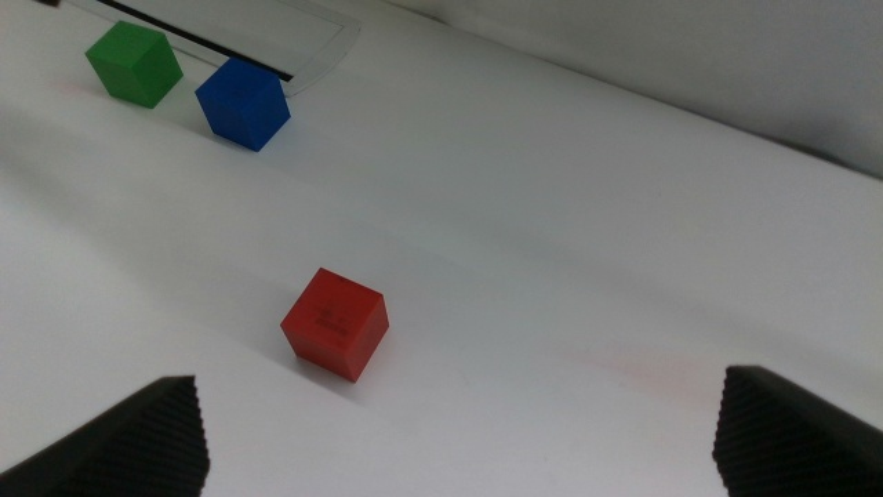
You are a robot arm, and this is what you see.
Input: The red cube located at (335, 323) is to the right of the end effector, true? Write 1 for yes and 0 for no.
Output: 0
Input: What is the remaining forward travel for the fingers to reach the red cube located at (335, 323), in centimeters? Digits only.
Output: 25.6
